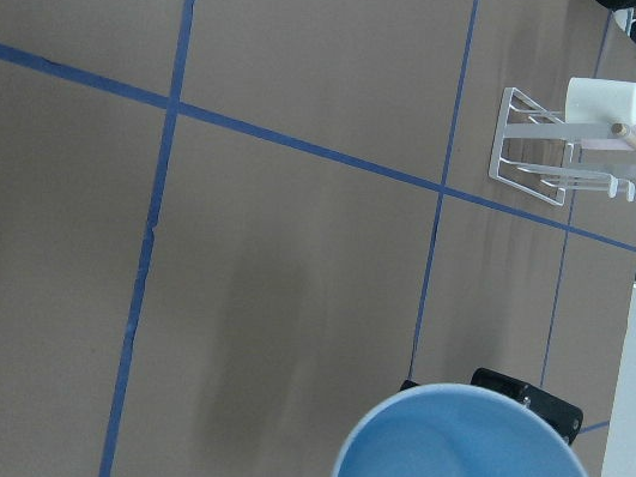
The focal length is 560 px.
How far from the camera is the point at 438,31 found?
684 mm

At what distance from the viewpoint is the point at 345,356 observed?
0.644 meters

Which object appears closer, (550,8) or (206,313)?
(206,313)

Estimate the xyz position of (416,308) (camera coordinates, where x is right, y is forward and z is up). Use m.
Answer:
(0.127, 0.724, -0.091)

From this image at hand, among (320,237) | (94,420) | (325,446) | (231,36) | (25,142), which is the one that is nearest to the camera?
(25,142)

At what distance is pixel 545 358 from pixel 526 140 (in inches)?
15.97

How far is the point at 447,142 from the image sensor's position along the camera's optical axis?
2.378 ft

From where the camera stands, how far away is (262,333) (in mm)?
556

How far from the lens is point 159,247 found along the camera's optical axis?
46.9cm

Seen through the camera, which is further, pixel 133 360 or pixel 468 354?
pixel 468 354

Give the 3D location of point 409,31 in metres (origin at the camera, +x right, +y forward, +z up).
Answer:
(0.106, 0.646, 0.242)

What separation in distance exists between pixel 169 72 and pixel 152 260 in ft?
0.511

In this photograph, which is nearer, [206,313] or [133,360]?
[133,360]

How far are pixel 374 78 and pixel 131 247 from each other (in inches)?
12.88

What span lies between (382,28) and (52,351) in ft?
1.518

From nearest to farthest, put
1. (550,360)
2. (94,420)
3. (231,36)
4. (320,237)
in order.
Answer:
1. (94,420)
2. (231,36)
3. (320,237)
4. (550,360)

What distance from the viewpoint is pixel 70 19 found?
1.305ft

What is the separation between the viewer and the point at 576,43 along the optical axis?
3.077 ft

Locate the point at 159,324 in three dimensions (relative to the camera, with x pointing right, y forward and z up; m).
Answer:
(-0.135, 0.479, -0.073)

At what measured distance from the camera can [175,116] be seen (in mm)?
463

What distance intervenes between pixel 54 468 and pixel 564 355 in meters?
0.921

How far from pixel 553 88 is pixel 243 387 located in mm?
698

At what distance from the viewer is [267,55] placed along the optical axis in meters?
0.517
